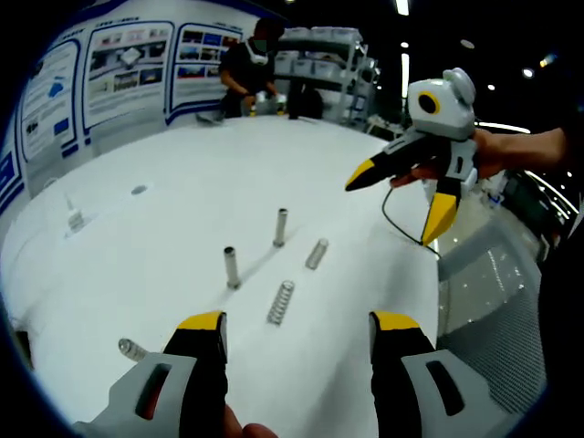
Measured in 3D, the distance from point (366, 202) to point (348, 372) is 35.8 cm.
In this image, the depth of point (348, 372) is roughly 14.4 cm.
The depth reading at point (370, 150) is 91.6 cm.
